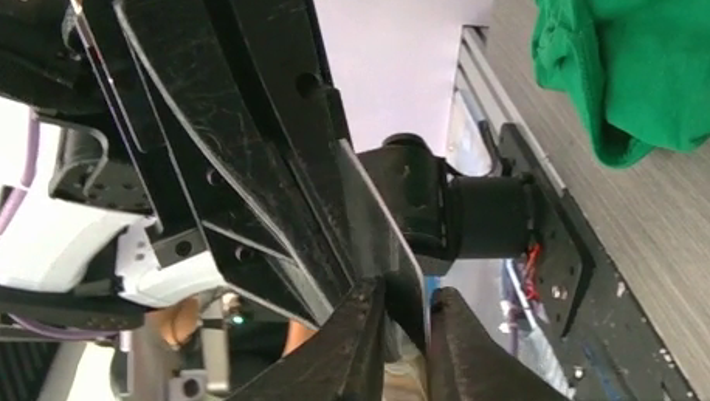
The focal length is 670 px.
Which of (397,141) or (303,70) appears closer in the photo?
(303,70)

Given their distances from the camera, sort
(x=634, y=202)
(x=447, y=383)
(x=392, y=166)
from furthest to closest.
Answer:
(x=392, y=166), (x=634, y=202), (x=447, y=383)

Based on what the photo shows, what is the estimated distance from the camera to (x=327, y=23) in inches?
28.77

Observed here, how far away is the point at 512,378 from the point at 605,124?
26.8 cm

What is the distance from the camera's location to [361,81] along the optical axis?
0.77 m

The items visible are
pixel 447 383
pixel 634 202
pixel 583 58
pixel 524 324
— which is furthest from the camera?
pixel 524 324

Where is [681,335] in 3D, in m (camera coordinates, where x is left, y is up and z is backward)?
(-0.159, -0.065, -0.310)

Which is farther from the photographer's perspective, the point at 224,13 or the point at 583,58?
the point at 583,58

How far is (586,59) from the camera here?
318 millimetres

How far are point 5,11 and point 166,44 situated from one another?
0.330ft

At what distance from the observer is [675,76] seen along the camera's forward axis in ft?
0.90

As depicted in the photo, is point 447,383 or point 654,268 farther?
point 654,268

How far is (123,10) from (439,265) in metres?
0.32

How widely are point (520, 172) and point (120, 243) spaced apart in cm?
31.7

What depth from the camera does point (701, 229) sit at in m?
0.30

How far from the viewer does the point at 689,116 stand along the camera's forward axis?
0.861 ft

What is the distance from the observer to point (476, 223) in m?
0.47

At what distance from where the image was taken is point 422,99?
2.584 feet

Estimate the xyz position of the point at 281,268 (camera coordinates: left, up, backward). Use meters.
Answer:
(0.023, -0.022, -0.217)

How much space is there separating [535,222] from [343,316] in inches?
15.41

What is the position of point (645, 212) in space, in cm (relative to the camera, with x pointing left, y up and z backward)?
(-15.6, -0.7, -34.6)

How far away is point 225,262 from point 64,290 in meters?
0.34

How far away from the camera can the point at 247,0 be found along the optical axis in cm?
19.4
